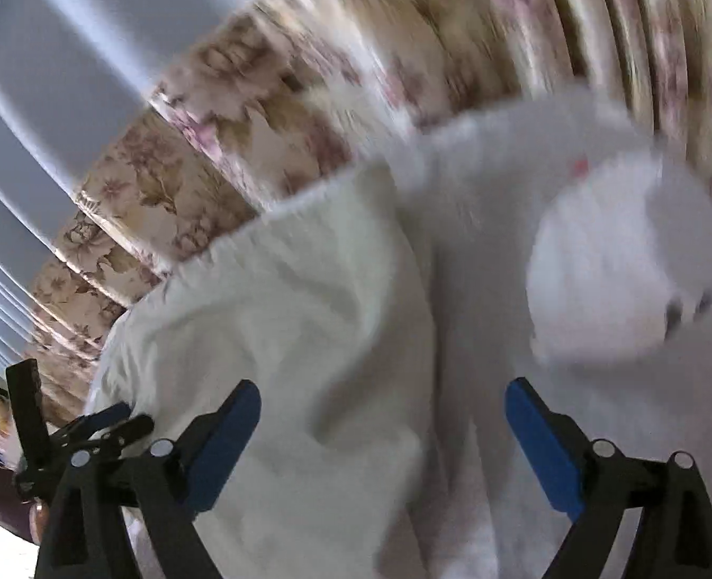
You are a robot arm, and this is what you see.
From the look of it, the point at (429, 263) is 203 mm from the camera.
In camera coordinates, the point at (409, 184) has a depth of 261 mm.
The estimated depth of the point at (218, 123) from the camera is 383 mm.
The distance from the camera to the point at (482, 482) is 120 mm.
